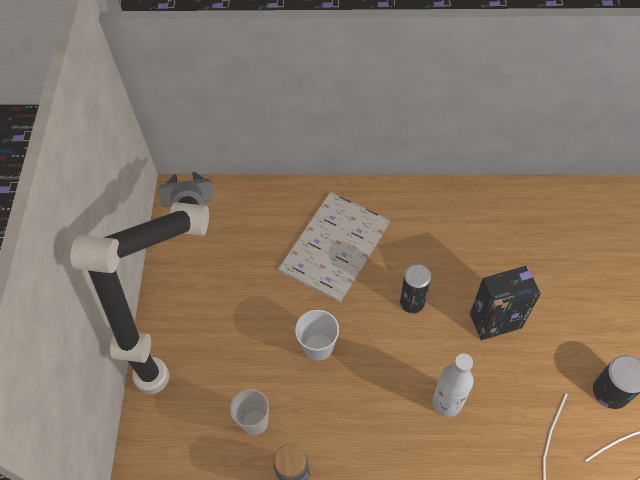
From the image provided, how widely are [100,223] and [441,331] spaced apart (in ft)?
2.36

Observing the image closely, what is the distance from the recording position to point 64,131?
1.17m

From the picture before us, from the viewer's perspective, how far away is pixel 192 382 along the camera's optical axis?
4.921 feet

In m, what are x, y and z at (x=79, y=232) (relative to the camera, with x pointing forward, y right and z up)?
(1.239, -0.406, 0.013)

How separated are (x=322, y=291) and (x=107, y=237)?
0.56 metres

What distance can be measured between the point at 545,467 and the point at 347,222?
65.5 centimetres

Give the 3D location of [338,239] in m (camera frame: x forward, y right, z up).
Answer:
(1.645, 0.041, 0.001)

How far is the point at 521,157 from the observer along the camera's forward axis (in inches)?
65.76

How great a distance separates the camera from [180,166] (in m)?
1.73

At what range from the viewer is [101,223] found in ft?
4.43

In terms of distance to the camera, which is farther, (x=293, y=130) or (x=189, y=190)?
(x=293, y=130)

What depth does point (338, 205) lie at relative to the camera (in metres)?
1.69

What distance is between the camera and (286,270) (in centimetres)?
161.0

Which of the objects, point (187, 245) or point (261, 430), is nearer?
point (261, 430)

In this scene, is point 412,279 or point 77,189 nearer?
point 77,189

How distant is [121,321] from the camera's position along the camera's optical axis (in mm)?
1254

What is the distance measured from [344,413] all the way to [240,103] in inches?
26.24
